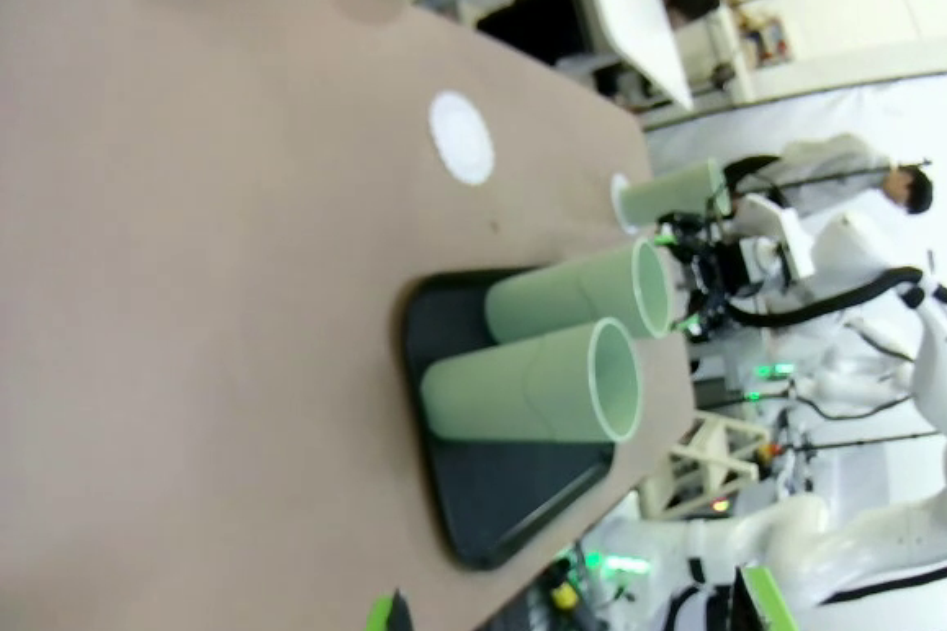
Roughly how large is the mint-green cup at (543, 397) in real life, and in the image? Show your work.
Physical size ≈ 17.0 cm
Opposite edges: (428, 426), (638, 374)
Apparent size = √((638 - 428)² + (426 - 374)²) = 216 px
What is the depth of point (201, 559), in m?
0.300
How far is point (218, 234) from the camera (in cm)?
33.2
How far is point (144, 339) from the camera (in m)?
0.286
